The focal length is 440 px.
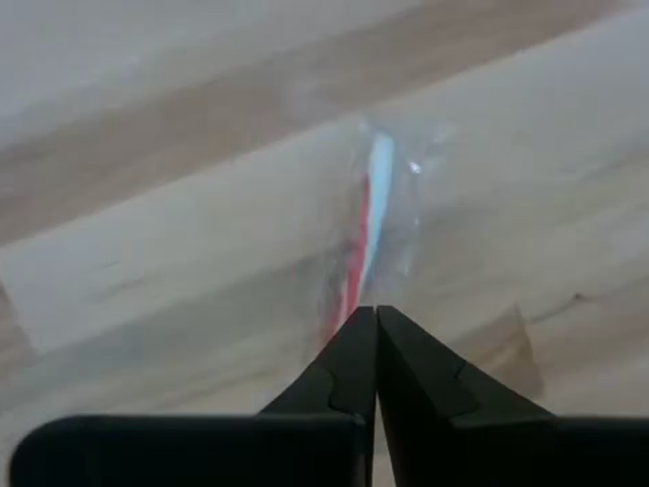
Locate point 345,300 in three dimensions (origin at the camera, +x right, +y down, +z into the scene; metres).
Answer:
(0.008, 0.022, 0.169)

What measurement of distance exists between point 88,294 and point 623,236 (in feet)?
0.68

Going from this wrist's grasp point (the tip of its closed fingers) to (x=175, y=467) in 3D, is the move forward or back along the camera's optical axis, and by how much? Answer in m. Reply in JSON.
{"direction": "back", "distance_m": 0.074}

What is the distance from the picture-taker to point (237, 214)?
0.17 metres

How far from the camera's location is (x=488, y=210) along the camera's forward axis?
0.16m

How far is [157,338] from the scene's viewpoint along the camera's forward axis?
6.79 inches

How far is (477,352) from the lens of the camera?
0.17m

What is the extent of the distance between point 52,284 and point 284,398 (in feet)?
0.48

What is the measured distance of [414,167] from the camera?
16.2cm

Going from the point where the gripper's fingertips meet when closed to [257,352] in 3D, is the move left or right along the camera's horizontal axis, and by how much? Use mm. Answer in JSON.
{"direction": "left", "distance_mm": 40}

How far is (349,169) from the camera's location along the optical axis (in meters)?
0.16

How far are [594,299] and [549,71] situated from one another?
8.9 cm

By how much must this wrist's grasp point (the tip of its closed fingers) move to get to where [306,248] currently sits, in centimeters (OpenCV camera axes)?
(-2.1, -1.8, 5.8)

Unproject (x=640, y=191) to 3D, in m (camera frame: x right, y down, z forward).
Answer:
(0.120, -0.020, 0.161)

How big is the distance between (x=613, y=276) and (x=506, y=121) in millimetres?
74

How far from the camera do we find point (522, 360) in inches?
6.72

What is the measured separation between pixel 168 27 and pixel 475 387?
15.6 cm

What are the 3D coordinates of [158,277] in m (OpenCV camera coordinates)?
(-0.063, 0.013, 0.169)

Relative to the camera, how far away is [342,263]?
16.7cm

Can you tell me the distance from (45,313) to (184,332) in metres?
0.05

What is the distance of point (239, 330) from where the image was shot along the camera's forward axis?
0.17 meters

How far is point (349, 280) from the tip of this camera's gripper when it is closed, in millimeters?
59
